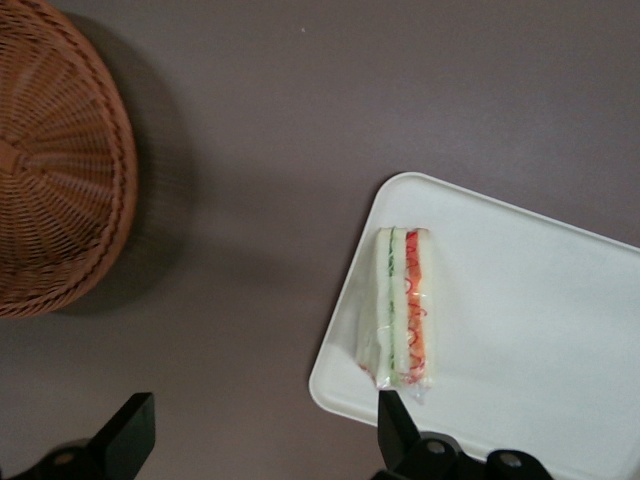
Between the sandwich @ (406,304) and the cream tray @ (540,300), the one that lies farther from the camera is the cream tray.
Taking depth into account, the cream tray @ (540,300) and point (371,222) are 18 centimetres apart.
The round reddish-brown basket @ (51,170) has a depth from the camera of 37 centimetres.
